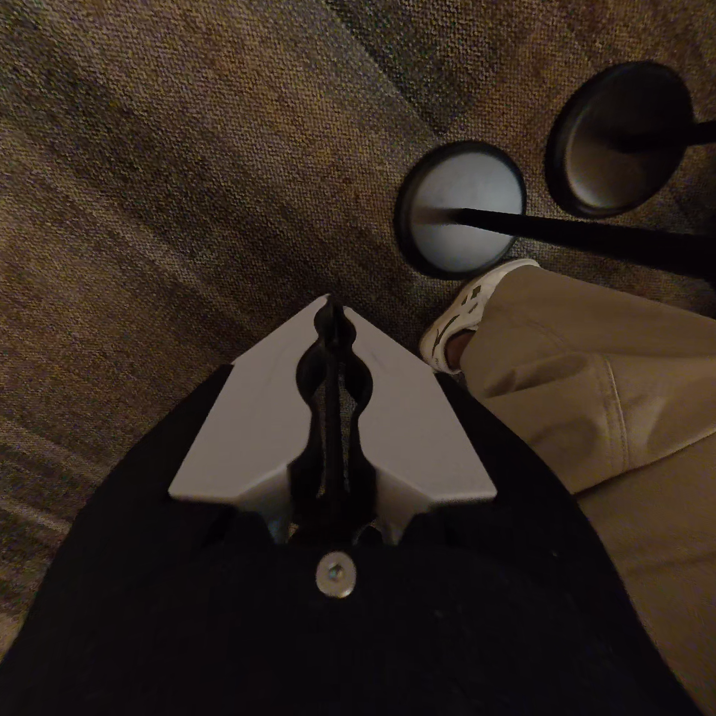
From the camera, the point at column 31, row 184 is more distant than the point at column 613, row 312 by 294 mm.
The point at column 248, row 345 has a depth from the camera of 713 mm.
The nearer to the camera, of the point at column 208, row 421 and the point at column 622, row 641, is the point at column 622, row 641.
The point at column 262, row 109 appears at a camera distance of 537 mm.
